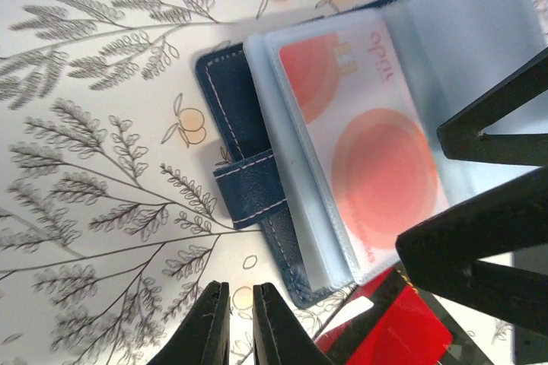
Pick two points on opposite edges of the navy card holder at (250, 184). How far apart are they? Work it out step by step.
Physical span ~ 10.4 cm
Edge pixels: (207, 55), (299, 307)
Span in the image = sqrt((299 - 207)**2 + (307 - 55)**2) = 268 px
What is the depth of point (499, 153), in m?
0.128
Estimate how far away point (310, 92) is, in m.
0.115
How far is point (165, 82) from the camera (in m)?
0.120
